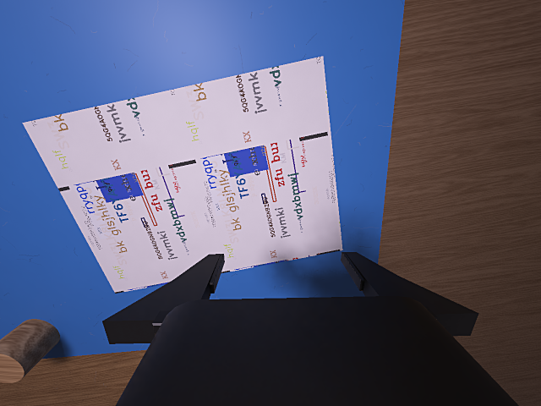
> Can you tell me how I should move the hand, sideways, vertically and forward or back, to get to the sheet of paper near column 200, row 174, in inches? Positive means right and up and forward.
[-3.2, 1.2, 4.4]
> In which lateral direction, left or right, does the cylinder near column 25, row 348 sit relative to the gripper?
left
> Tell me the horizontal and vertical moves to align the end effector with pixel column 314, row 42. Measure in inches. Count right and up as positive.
[1.4, 6.0]
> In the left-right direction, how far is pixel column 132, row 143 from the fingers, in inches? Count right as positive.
-5.7
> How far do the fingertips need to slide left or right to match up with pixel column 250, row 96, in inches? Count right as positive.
-1.0
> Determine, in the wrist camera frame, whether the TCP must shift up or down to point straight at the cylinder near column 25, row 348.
down
